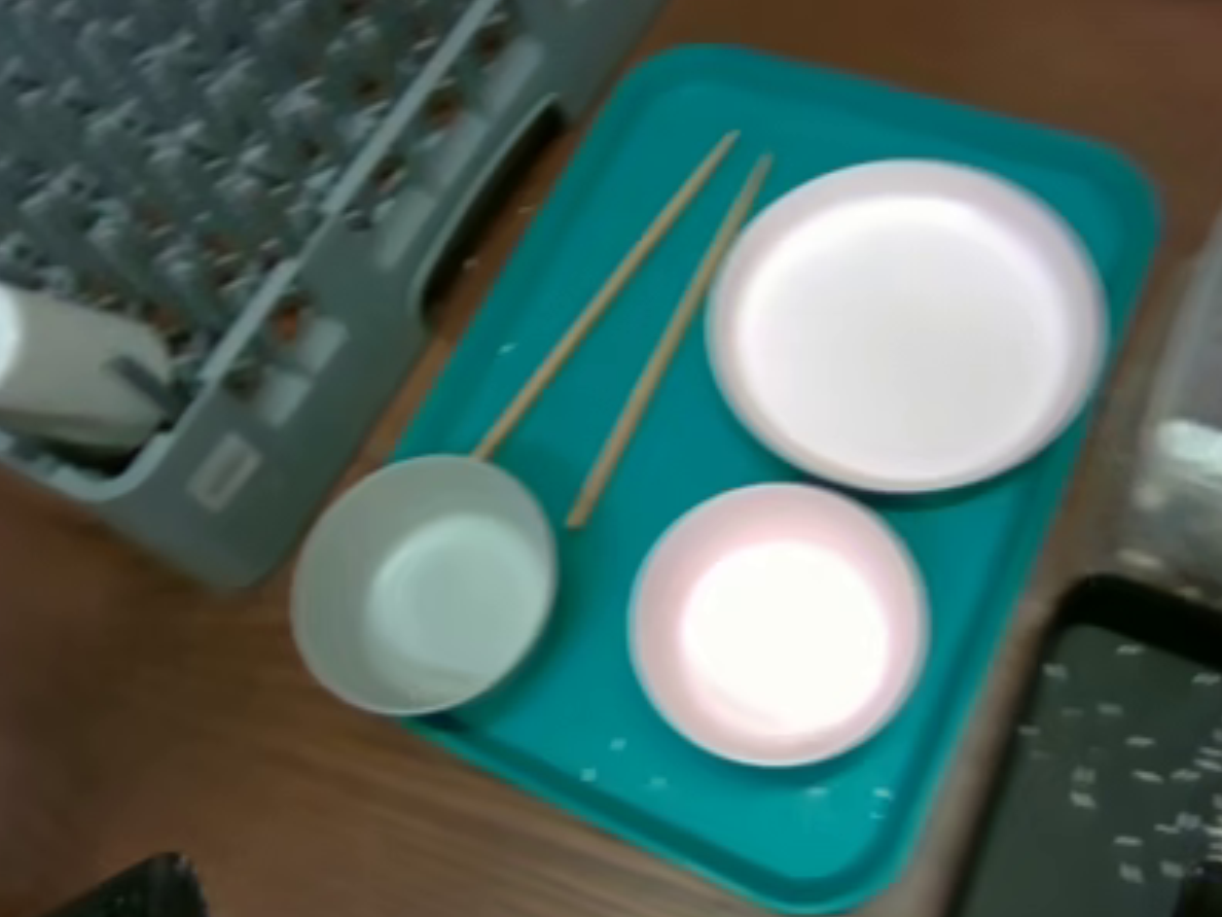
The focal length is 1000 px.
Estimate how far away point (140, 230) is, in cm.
58.5
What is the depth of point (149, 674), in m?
0.504
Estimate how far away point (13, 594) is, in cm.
53.3
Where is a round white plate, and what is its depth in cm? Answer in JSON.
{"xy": [908, 291], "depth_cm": 50.9}
